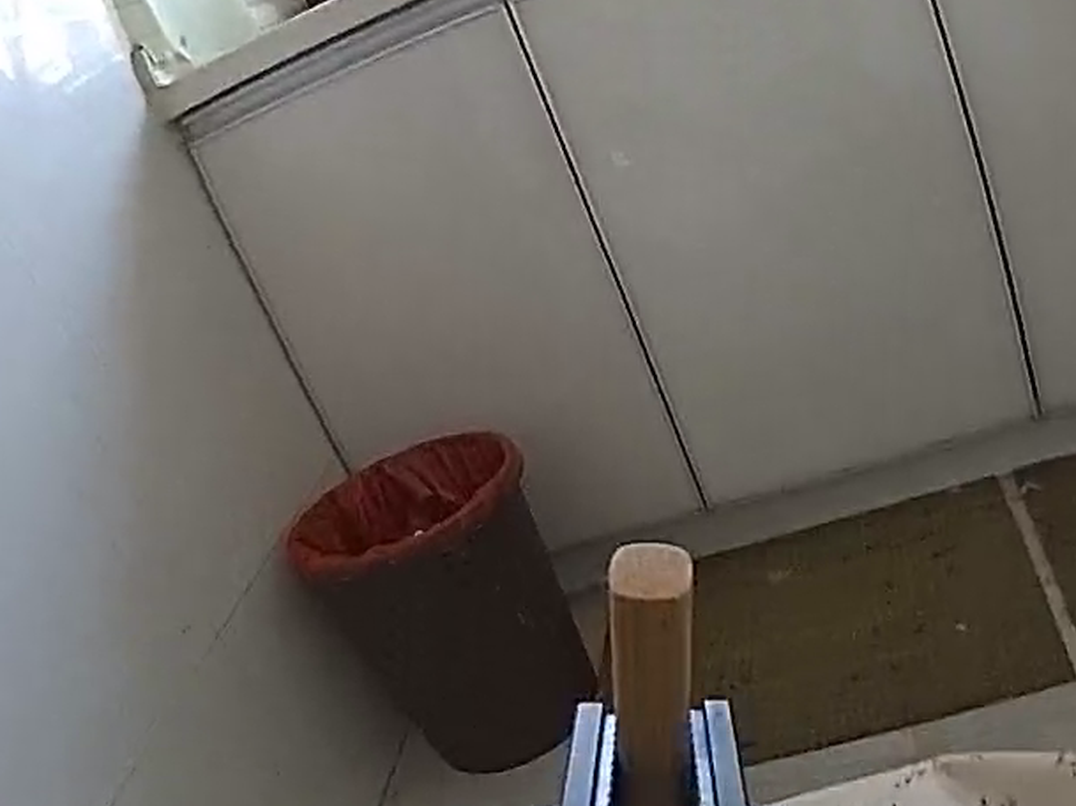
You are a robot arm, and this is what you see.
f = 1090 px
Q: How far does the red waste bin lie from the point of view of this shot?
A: About 0.993 m.
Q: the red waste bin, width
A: About 0.218 m.
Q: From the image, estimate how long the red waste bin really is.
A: About 0.363 m.
